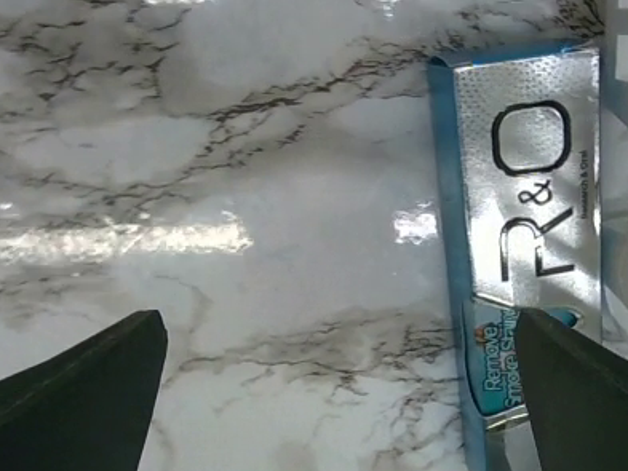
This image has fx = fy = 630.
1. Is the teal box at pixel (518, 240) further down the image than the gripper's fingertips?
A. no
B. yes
A
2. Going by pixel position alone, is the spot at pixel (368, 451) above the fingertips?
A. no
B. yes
A
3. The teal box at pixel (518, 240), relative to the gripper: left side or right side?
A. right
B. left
A
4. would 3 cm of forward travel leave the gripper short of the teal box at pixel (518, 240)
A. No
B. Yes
B
